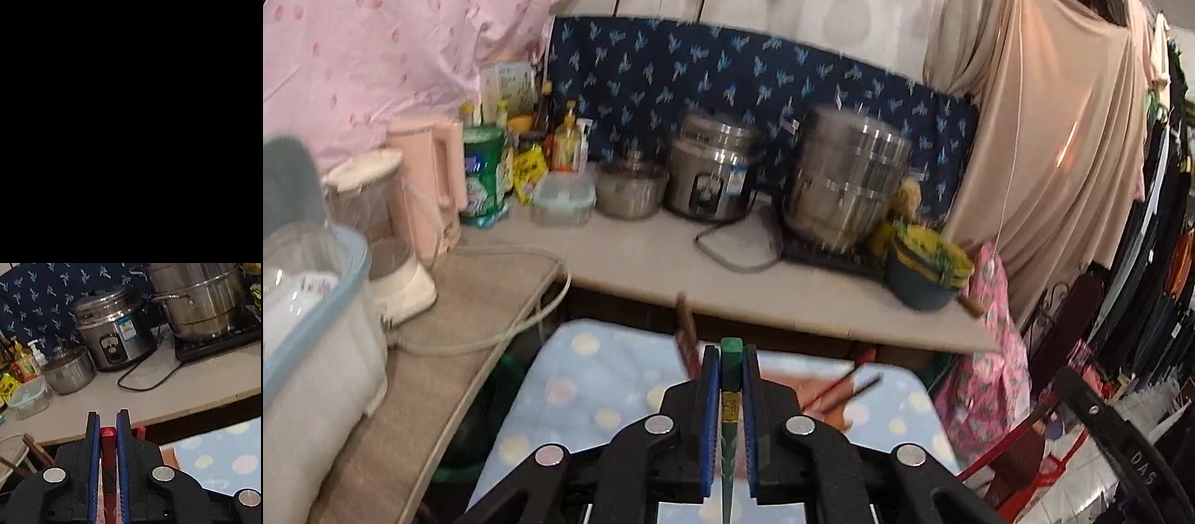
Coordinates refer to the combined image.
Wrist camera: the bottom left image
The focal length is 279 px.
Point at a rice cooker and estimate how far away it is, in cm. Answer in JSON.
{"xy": [112, 329], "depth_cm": 90.8}
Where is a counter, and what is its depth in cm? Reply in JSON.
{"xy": [242, 374], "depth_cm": 63.1}
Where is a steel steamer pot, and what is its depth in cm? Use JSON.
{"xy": [190, 284], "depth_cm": 71.2}
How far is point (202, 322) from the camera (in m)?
0.75
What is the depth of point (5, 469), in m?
0.62
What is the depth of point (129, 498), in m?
0.07
